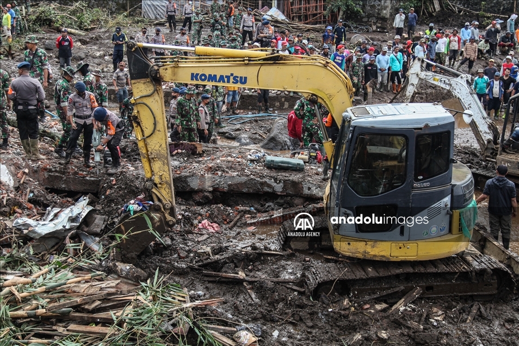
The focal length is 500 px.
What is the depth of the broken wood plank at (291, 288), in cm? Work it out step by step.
Edges: (280, 284), (304, 292)
Real span ≈ 36.0 cm
Span in the image = √((304 - 280)² + (292 - 284)²) = 25 px
Distance = focal length · real span / span in the image = 500 · 36.0 / 25 = 720.0 cm
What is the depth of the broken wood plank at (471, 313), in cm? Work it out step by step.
Edges: (478, 303), (467, 323)
Real span ≈ 32.6 cm
Span in the image = √((478 - 467)² + (323 - 303)²) = 23 px
Distance = focal length · real span / span in the image = 500 · 32.6 / 23 = 708.7 cm
